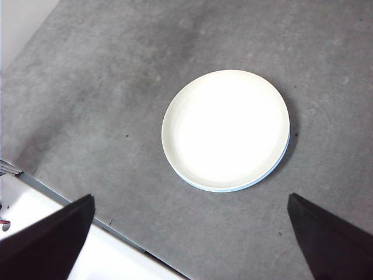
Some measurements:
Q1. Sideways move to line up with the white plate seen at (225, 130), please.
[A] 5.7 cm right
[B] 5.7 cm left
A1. A

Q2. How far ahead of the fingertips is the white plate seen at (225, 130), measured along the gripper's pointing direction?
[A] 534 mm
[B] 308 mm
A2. B

